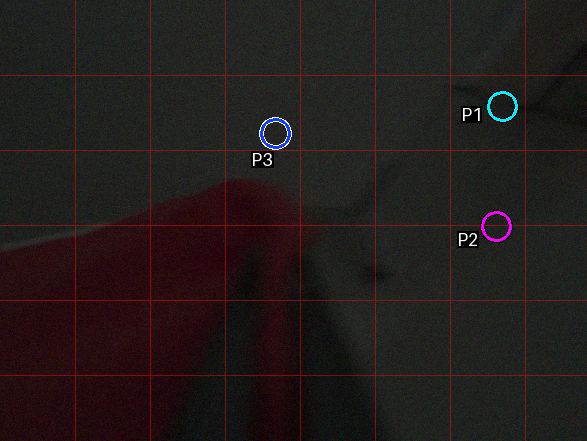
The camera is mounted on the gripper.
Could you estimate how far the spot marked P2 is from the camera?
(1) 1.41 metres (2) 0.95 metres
1
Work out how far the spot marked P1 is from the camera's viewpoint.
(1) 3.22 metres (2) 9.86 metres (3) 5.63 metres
1
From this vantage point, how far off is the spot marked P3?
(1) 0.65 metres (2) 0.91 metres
1
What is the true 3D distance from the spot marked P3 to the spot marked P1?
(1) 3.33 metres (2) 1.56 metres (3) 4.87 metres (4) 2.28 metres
1
